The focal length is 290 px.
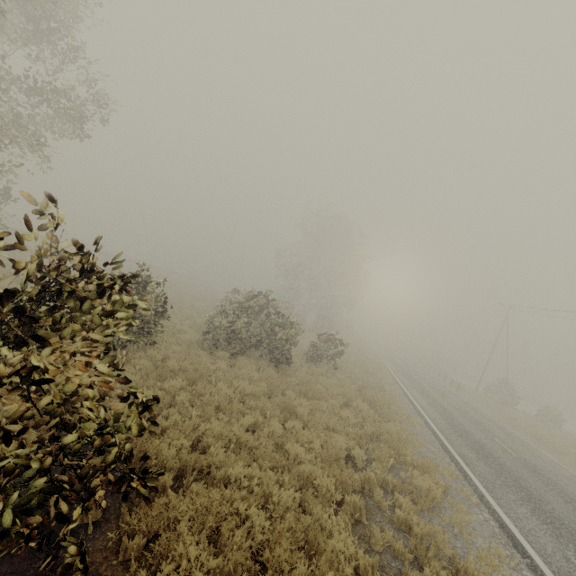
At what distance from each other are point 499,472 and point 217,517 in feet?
36.1

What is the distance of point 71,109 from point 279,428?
55.1ft

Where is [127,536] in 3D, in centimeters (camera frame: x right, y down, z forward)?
(-219, 339, 392)

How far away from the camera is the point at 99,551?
3646 mm

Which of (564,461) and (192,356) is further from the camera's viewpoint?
(564,461)

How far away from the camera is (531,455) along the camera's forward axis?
1403cm

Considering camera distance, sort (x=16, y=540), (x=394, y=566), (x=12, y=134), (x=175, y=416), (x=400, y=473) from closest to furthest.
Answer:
(x=16, y=540) → (x=394, y=566) → (x=175, y=416) → (x=400, y=473) → (x=12, y=134)

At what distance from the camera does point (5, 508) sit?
2.22 metres

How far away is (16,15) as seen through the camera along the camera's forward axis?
36.3 feet

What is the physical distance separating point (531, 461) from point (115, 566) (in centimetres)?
1679

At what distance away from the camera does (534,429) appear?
21.5 meters

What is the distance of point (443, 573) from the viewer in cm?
464

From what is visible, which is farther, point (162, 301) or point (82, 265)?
point (162, 301)

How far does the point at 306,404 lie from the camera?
9914 millimetres

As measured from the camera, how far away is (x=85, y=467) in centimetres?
290

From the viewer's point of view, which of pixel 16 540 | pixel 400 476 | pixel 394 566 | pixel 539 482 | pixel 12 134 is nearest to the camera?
pixel 16 540

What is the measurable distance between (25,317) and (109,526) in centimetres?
358

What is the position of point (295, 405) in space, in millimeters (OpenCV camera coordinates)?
(260, 3992, 9789)

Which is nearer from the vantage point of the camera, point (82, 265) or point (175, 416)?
point (82, 265)

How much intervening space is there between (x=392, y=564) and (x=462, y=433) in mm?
11324

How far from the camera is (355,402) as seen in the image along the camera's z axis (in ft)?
39.8
